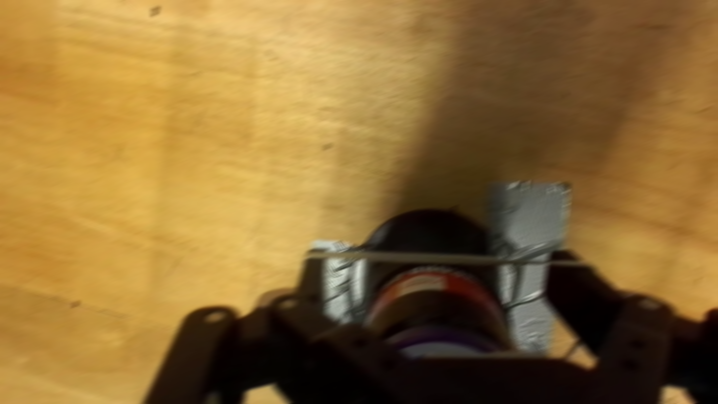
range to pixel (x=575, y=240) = 26.5 cm
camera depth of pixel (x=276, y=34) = 26.3 cm
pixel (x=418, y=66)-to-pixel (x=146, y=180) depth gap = 4.2 cm
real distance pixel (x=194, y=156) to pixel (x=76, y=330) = 18.2 cm
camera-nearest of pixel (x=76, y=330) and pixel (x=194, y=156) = Pixel (x=194, y=156)
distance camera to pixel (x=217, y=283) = 30.7 cm
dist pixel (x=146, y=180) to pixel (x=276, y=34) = 14.0 cm
